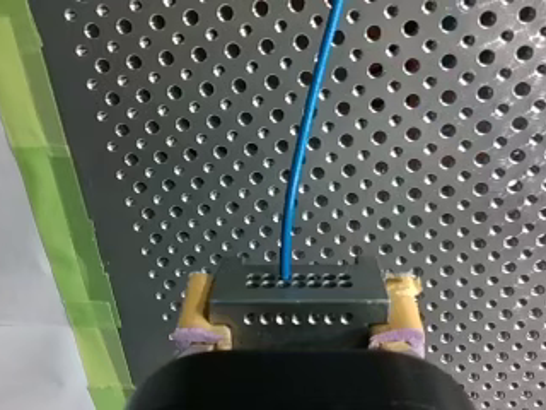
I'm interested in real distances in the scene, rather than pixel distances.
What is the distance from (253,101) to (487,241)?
0.176 metres

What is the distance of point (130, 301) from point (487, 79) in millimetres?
292

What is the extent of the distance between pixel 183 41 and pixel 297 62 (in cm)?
6.7

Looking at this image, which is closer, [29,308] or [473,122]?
[473,122]

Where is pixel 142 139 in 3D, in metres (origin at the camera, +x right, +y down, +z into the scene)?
(-0.083, -0.042, 0.333)

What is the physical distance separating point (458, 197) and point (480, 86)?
0.070 meters

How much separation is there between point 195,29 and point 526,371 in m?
0.333

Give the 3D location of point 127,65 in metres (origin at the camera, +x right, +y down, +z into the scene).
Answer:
(-0.086, -0.082, 0.312)

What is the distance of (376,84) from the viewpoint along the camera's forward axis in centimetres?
29.7

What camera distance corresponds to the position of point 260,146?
0.324 metres

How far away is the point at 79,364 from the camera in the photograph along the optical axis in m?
0.437

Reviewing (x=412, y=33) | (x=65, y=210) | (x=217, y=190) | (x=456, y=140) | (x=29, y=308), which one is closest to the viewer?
(x=412, y=33)

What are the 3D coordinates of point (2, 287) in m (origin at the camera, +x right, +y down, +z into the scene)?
(-0.213, 0.065, 0.414)

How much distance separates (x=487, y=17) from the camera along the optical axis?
0.903ft

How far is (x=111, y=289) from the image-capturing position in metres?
0.394

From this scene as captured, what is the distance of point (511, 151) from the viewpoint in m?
0.303

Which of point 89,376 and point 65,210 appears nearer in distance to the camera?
point 65,210

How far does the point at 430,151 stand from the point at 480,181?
0.037 metres

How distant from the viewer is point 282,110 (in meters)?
0.311

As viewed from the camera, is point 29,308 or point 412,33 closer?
point 412,33

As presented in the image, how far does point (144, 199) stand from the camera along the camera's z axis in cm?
35.3

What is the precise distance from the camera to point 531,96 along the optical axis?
0.288 m

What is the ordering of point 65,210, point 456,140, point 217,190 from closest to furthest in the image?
point 456,140
point 217,190
point 65,210
